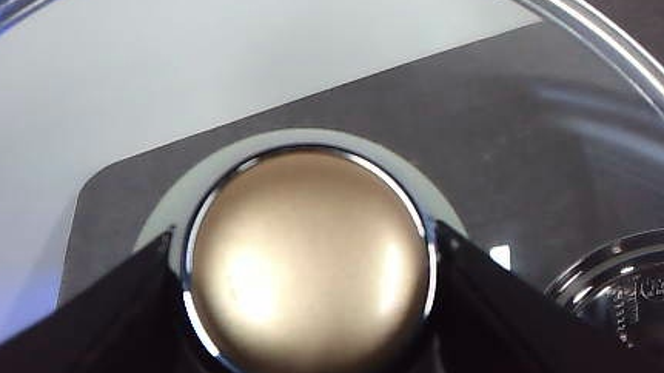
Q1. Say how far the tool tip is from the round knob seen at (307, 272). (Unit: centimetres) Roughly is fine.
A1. 3

